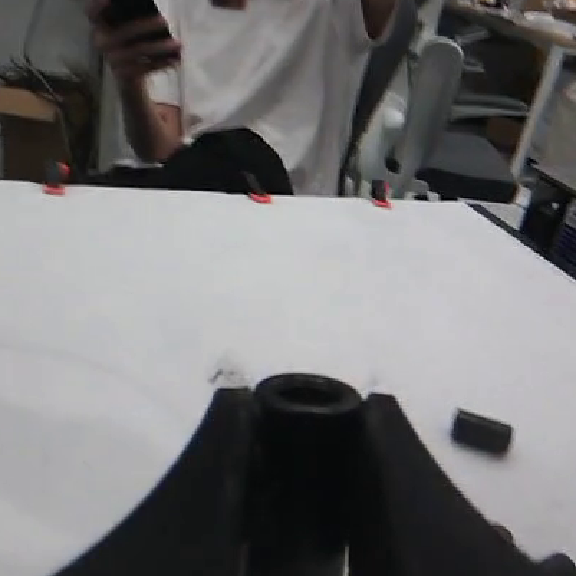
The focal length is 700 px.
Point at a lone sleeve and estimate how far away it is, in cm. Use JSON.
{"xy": [481, 431], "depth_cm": 41.7}
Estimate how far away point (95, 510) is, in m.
0.322
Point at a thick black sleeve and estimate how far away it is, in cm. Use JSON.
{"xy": [298, 517], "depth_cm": 10.5}
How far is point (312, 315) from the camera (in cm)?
52.2
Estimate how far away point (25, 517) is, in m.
0.311
